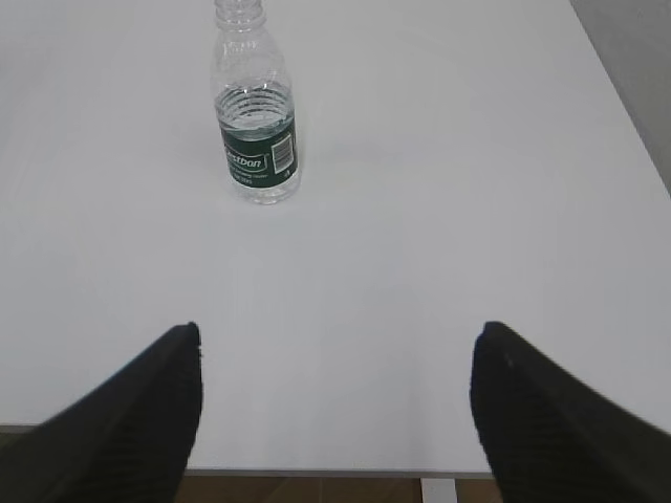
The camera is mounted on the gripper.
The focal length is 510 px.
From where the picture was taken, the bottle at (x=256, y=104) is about 0.366 meters away.
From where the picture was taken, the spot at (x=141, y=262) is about 0.406 meters away.
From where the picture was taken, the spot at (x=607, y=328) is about 0.371 meters away.
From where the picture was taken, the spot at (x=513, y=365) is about 0.094 meters away.
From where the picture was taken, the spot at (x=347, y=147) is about 0.487 meters away.
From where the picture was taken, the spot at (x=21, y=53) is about 0.574 meters away.
